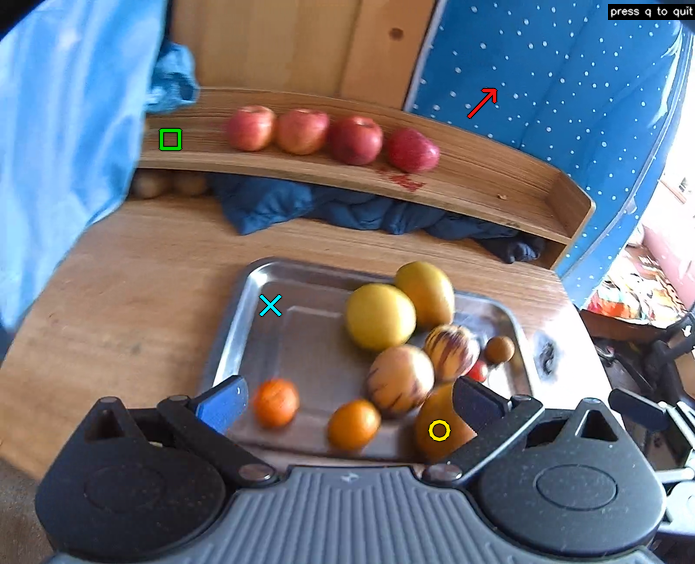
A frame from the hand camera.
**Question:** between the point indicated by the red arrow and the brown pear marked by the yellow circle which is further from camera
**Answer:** The point indicated by the red arrow.

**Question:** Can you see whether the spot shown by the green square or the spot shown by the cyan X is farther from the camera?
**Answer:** The spot shown by the green square.

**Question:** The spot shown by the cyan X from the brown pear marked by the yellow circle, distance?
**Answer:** 7 inches.

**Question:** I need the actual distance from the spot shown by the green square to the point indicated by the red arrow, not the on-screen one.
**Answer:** 18 inches.

